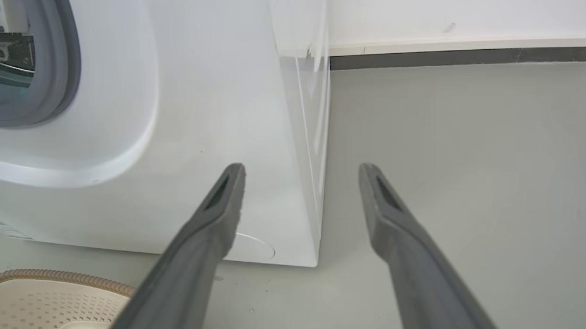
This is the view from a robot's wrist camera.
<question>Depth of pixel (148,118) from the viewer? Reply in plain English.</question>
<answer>From the viewpoint of this photo, pixel (148,118) is 239 millimeters away.</answer>
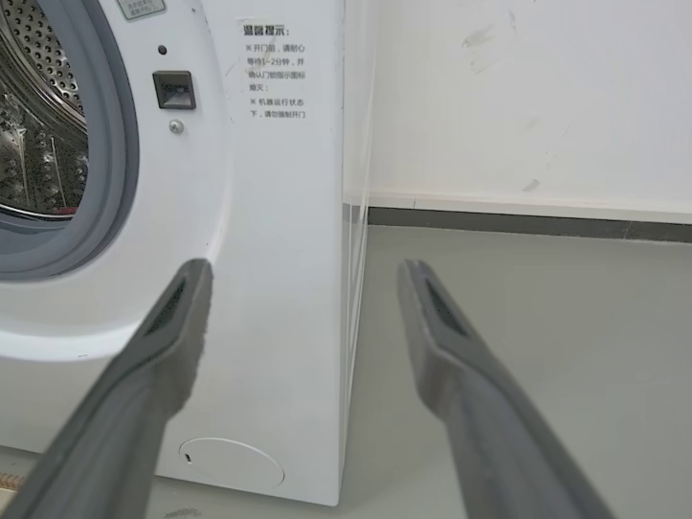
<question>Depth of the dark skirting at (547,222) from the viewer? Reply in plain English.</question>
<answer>From the viewpoint of this photo, the dark skirting at (547,222) is 942 millimeters away.</answer>
